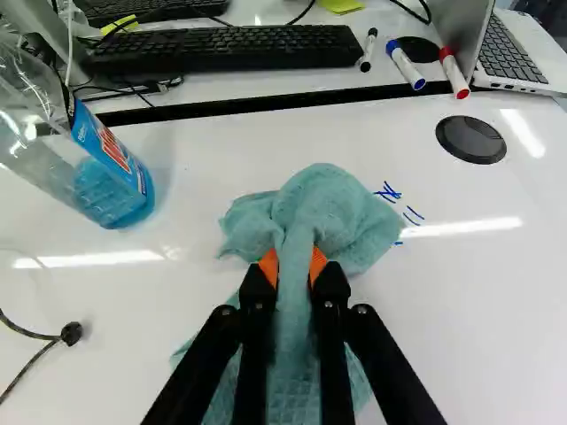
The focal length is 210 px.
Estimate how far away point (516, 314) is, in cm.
18.4
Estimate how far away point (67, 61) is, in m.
0.288
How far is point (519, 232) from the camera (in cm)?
22.1
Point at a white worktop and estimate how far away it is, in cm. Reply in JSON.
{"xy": [478, 309], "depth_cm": 18.8}
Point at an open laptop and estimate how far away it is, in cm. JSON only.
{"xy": [523, 52], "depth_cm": 34.7}
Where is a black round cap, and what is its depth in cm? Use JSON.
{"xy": [471, 140], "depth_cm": 27.5}
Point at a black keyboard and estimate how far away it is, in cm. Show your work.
Position in the image: (221, 47)
Edges: (83, 59), (358, 41)
Size in pixels = sqrt((358 - 83)^2 + (59 - 41)^2) = 276 px
Real size: about 44.0 cm
Depth = focal length * real size / size in pixels = 210 * 44.0 / 276 = 33.5 cm
